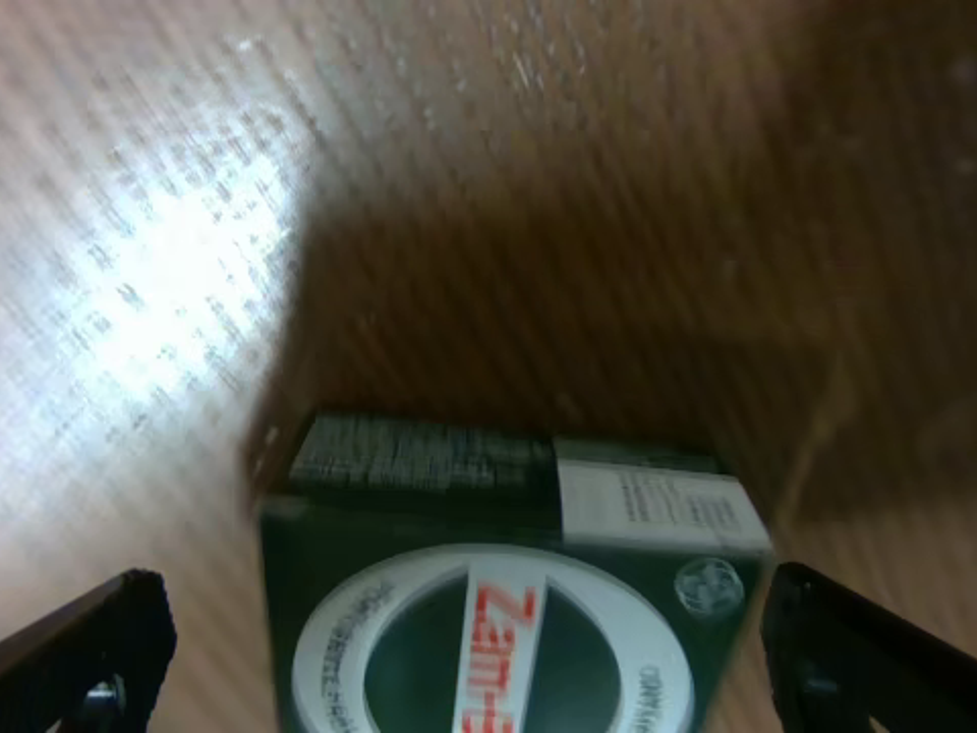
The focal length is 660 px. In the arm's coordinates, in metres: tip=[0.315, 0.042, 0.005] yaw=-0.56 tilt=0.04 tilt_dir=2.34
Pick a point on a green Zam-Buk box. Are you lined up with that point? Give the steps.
Green Zam-Buk box: pixel (511, 577)
Going straight down, the gripper lands at: (443, 601)
Offset right in the picture ≈ 0.008 m
Offset up in the picture ≈ 0.013 m
Picture right, in the arm's axes = (cos(yaw), sin(yaw)) = (cos(-0.56), sin(-0.56)) = (0.847, -0.531)
Picture up, in the arm's axes = (-sin(yaw), cos(yaw)) = (0.531, 0.847)
Move = offset right × picture right + offset up × picture up = 0.008 × (0.847, -0.531) + 0.013 × (0.531, 0.847) = (0.014, 0.007) m
New position = tip + move = (0.315, 0.042) + (0.014, 0.007) = (0.329, 0.049) m
Length of the move = √(0.014² + 0.007²) = 0.016 m
Lined up (within 0.02 m)? 0.016 < 0.02, so yes
